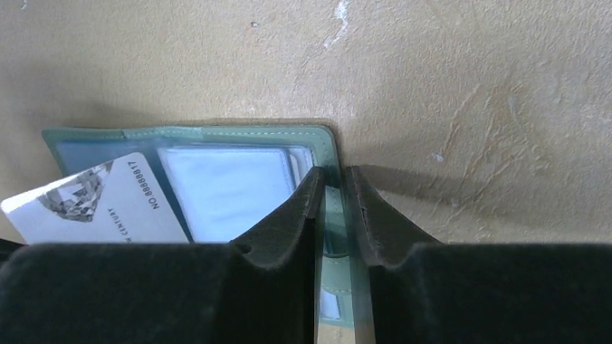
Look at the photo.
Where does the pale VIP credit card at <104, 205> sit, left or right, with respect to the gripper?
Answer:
Left
